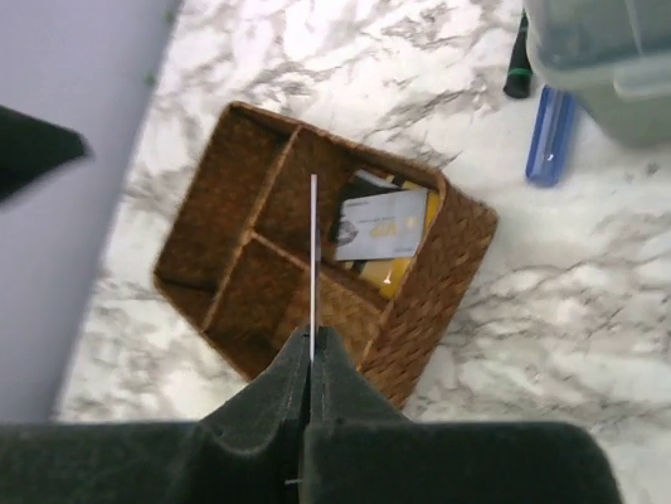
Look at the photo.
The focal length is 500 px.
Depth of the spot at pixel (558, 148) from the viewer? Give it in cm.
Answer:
32.1 centimeters
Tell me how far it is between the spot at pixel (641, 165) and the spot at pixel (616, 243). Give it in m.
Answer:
0.051 meters
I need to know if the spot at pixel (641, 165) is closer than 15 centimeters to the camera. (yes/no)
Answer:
No
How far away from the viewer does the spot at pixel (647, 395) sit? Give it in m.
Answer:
0.271 meters
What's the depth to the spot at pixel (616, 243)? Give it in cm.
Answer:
30.0 centimeters
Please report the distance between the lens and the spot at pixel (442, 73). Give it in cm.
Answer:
41.4 centimeters
